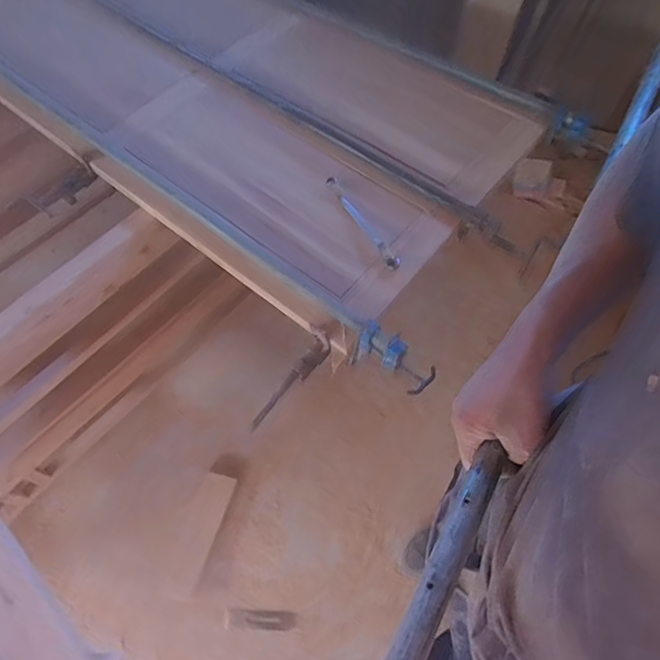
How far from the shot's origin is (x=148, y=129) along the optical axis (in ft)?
3.670

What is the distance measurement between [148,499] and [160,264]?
661 mm

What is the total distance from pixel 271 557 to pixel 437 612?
108.4 centimetres

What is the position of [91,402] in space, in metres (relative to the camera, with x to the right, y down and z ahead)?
(-0.671, 0.205, 1.344)

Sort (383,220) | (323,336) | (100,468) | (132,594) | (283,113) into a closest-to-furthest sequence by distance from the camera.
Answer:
1. (323,336)
2. (383,220)
3. (283,113)
4. (132,594)
5. (100,468)

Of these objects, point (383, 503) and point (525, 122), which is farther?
point (383, 503)

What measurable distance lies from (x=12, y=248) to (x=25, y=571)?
145.3cm

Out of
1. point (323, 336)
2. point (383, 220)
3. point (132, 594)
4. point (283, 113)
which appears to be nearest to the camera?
point (323, 336)

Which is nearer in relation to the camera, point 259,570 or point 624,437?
point 624,437

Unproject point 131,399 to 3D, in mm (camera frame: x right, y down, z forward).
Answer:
(-596, 208, 1433)

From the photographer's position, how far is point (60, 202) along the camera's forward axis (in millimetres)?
1138

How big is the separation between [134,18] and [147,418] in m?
1.119

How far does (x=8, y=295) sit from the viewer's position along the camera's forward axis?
1771mm

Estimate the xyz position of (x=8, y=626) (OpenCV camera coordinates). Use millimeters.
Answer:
(-437, 403, 650)

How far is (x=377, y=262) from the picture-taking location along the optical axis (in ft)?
3.026

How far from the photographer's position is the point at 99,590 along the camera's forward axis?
1.255 m

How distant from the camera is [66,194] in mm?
1122

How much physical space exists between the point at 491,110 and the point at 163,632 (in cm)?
149.3

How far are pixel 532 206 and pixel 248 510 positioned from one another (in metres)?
1.443

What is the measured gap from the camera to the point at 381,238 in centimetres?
94.1

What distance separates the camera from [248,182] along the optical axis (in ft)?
3.371

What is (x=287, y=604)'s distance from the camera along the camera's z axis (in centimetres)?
126.6

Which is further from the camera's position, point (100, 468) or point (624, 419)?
point (100, 468)
